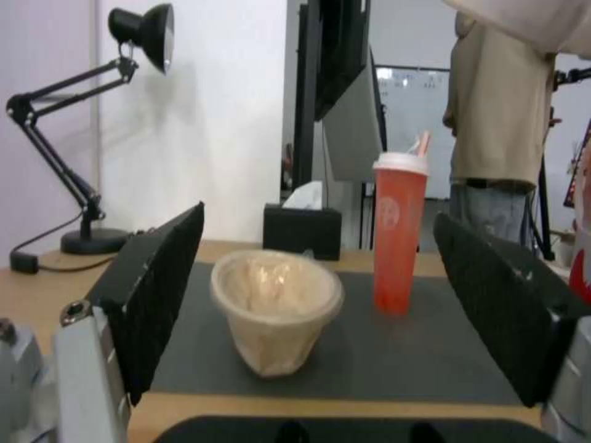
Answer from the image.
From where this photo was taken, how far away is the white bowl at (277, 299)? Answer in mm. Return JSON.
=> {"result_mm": 418}
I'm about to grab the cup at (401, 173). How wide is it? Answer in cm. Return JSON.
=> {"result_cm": 6.5}
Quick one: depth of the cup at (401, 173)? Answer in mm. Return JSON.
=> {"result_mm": 437}
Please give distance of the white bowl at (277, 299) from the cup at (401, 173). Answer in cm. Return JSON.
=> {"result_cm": 22.7}
